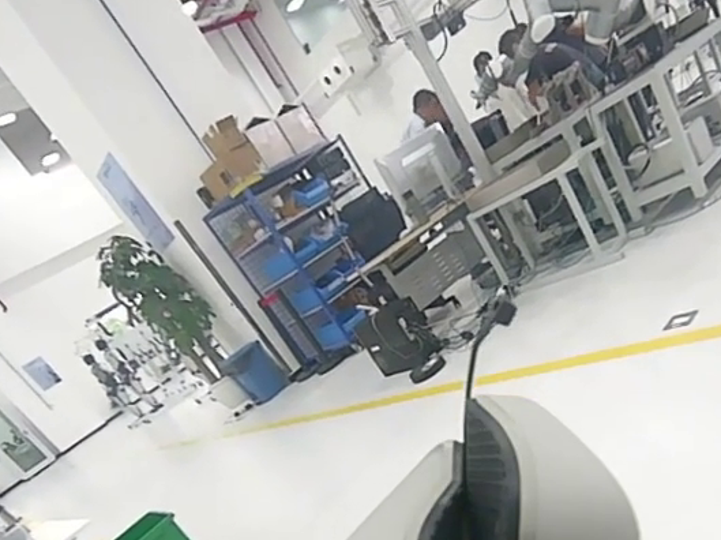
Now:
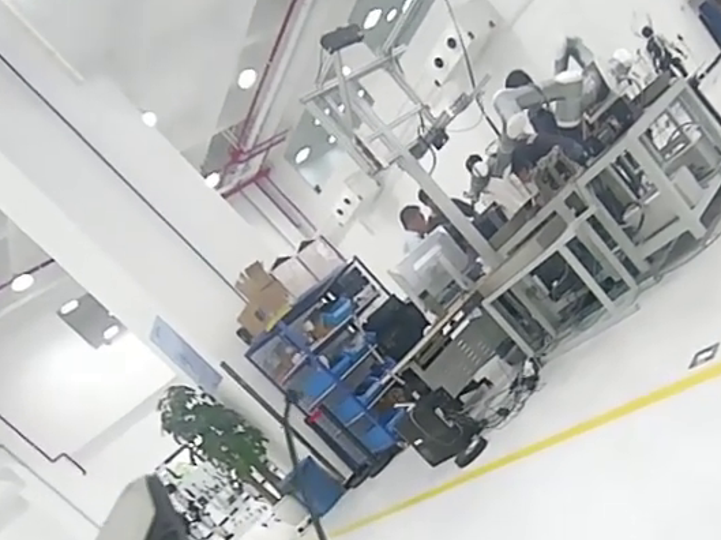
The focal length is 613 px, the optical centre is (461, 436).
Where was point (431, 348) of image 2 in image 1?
[405, 254]
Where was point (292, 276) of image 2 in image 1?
[267, 141]
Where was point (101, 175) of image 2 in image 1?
out of view
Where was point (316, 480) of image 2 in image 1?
[261, 367]
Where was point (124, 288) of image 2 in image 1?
[74, 112]
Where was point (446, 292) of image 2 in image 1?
[431, 197]
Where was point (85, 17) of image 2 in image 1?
out of view
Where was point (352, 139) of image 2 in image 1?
out of view
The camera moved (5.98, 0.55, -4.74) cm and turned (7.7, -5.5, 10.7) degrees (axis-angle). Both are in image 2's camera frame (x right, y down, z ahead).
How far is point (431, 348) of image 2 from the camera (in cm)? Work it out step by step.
Same point in image 1: (405, 254)
Lens distortion: small
Without the rotation = (405, 254) rotated by (-7.7, 5.5, -10.7) degrees = (440, 349)
Shift in x = 440 - 431 = 9 px, too small to triangulate
Depth by eye: about 439.2 cm
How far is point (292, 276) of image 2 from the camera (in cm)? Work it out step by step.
Same point in image 1: (267, 141)
Lens distortion: small
Without the rotation = (267, 141) rotated by (-7.7, 5.5, -10.7) degrees = (298, 275)
Shift in x = 298 - 292 = 6 px, too small to triangulate
Depth by eye: about 510.0 cm
